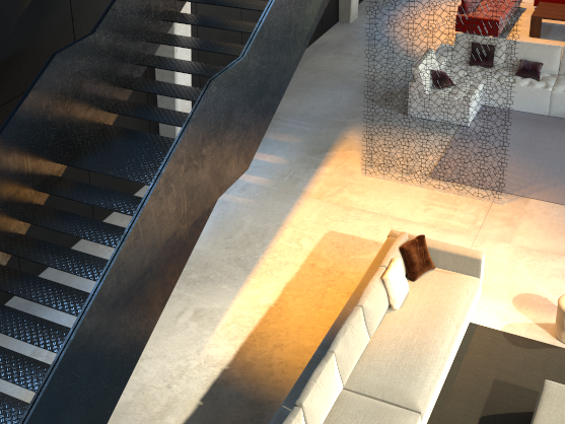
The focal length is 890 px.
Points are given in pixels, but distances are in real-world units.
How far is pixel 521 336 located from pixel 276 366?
255cm

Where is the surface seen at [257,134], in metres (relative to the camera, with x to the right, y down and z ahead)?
(-0.25, -0.77, 8.89)

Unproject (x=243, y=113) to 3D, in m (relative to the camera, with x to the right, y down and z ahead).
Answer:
(-0.37, -0.94, 8.50)

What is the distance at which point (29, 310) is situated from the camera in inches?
391

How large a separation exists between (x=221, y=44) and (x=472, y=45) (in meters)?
6.20

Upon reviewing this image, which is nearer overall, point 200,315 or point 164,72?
point 200,315

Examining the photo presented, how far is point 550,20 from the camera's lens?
17.8 meters

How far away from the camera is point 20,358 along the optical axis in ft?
25.7

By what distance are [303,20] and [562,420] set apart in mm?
4490

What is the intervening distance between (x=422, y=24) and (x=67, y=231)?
36.8 ft

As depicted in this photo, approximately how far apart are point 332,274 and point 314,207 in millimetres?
1465

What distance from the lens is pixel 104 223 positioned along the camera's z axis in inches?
332

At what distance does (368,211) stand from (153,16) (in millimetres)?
3831

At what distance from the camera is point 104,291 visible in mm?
6897

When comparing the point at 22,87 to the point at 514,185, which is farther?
the point at 514,185

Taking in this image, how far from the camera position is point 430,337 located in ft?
29.5

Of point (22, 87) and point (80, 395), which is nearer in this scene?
point (80, 395)

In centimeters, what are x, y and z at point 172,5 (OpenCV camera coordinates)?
(-128, -240, 1015)

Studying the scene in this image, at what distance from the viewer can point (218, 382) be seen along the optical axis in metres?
9.01

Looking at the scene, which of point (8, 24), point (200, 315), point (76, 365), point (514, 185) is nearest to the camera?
point (76, 365)

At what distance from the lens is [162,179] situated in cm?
733

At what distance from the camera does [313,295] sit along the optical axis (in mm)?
10181

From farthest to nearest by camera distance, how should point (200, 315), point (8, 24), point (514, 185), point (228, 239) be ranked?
point (514, 185) > point (228, 239) > point (200, 315) > point (8, 24)
